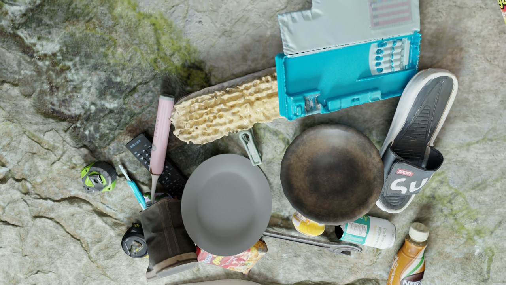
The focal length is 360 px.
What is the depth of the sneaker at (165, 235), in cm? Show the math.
Edges: (154, 203), (175, 273)
True size across the view ≈ 13.8 cm
Size in the image = sqrt((175 - 154)^2 + (273 - 203)^2) = 73 px
Distance = focal length * true size / size in the image = 360 * 13.8 / 73 = 68.1 cm
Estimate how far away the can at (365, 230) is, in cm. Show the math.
Edges: (335, 226), (395, 239)
True size across the view ≈ 11.4 cm
Size in the image = sqrt((395 - 335)^2 + (239 - 226)^2) = 61 px
Distance = focal length * true size / size in the image = 360 * 11.4 / 61 = 67.3 cm
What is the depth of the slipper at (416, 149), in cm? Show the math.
Edges: (429, 68), (399, 212)
True size across the view ≈ 23.7 cm
Size in the image = sqrt((429 - 399)^2 + (212 - 68)^2) = 147 px
Distance = focal length * true size / size in the image = 360 * 23.7 / 147 = 58.0 cm
